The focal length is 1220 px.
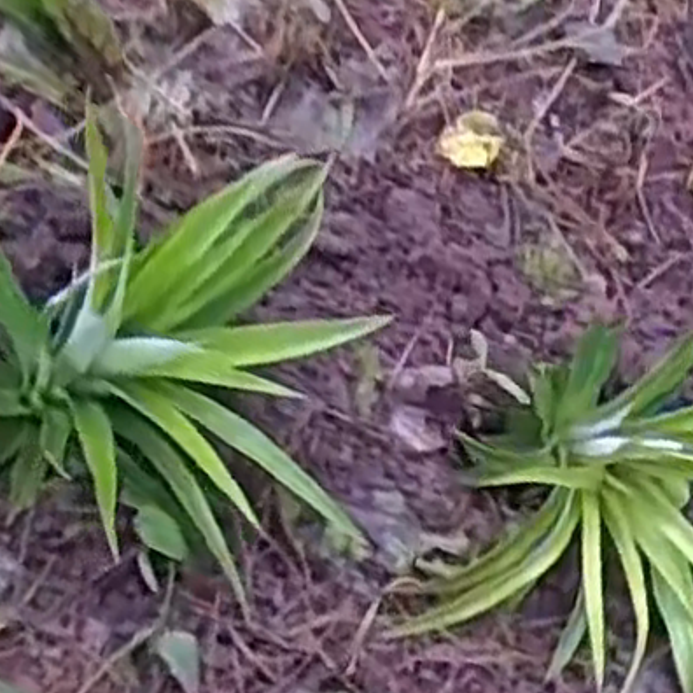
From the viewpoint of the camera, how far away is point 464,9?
132.1 cm

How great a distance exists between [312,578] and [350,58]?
0.55m

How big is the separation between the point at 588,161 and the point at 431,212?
205 millimetres

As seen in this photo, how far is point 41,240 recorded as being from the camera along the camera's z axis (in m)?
1.05

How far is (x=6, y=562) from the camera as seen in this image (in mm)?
961

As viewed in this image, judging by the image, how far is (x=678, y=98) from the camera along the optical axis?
55.27 inches

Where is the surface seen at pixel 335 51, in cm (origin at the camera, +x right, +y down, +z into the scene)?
(-1.0, -29.5, 124.1)

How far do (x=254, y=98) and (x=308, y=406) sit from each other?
1.242 feet

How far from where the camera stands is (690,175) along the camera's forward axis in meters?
1.34

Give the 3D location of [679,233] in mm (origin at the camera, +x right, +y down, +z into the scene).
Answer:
(360, -123, 1297)

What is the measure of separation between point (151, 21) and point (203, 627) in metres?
0.62

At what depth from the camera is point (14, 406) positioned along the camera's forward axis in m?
1.01

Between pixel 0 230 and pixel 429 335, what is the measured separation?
1.280 feet

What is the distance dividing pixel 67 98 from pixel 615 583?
2.186ft

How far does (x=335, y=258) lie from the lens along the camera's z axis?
1.14 meters

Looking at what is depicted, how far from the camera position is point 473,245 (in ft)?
3.93

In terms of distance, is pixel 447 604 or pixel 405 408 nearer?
pixel 447 604

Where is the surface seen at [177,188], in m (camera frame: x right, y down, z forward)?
(-0.153, -0.145, 1.142)

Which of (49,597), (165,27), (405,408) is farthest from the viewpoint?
(165,27)

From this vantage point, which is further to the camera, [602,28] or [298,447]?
[602,28]

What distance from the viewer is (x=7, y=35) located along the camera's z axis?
116.6cm

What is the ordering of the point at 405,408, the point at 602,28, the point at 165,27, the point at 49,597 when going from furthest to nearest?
the point at 602,28
the point at 165,27
the point at 405,408
the point at 49,597
